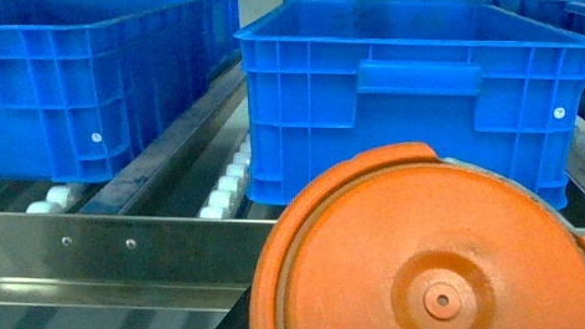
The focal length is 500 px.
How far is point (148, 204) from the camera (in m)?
0.489
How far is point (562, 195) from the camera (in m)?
0.491
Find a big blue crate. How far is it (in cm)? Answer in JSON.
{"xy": [351, 76], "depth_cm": 43.0}
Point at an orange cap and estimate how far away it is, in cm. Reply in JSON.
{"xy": [431, 308], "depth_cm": 6.4}
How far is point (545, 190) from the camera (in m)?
0.484
